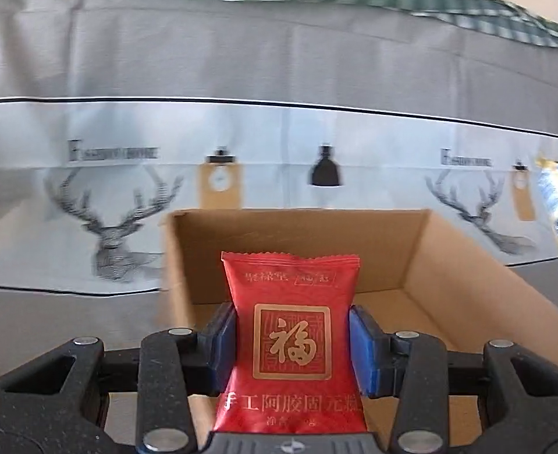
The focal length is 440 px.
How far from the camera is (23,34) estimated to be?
465 mm

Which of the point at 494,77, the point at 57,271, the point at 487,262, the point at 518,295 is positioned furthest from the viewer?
the point at 494,77

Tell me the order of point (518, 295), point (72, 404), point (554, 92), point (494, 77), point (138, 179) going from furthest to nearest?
1. point (554, 92)
2. point (494, 77)
3. point (138, 179)
4. point (518, 295)
5. point (72, 404)

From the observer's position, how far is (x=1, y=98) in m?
0.464

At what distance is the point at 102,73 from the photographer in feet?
1.740

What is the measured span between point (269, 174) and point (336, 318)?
516 mm

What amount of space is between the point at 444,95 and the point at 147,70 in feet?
1.702

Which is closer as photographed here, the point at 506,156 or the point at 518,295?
the point at 518,295

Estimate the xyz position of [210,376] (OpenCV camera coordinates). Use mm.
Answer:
(-16, 35, 96)

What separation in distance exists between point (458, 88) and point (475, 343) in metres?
0.536

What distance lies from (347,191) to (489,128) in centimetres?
34.6

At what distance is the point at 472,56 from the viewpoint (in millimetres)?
736

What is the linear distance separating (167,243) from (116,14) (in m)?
0.382

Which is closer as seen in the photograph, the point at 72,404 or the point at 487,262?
the point at 72,404

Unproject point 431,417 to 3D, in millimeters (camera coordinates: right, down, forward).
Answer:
(26, 33, 66)

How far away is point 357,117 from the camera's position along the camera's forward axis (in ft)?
2.238

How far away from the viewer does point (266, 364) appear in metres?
0.140

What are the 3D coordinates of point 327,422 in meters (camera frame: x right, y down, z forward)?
(0.016, 0.065, 0.134)

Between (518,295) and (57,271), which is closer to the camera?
(518,295)

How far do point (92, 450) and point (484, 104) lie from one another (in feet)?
2.882

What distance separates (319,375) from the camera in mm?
139

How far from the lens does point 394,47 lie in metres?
0.676

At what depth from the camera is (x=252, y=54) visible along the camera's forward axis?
599mm
